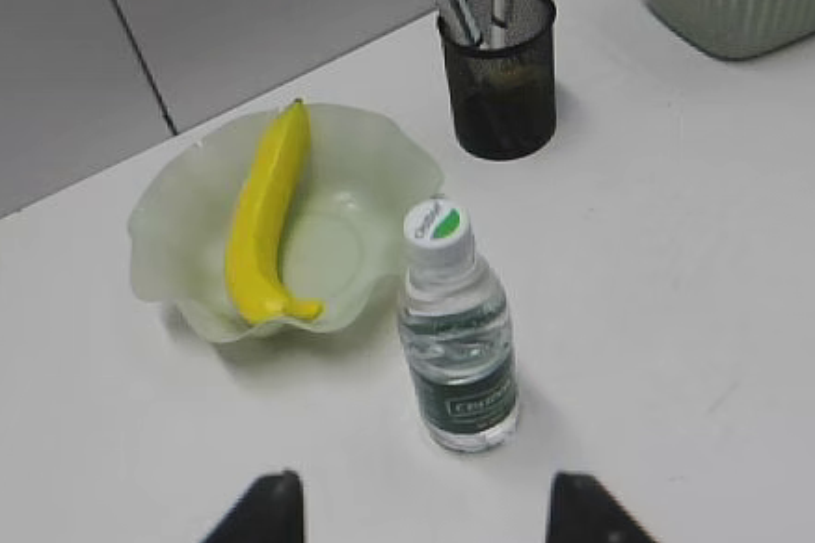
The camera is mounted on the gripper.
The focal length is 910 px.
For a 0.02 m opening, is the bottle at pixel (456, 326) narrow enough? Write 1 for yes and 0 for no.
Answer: 0
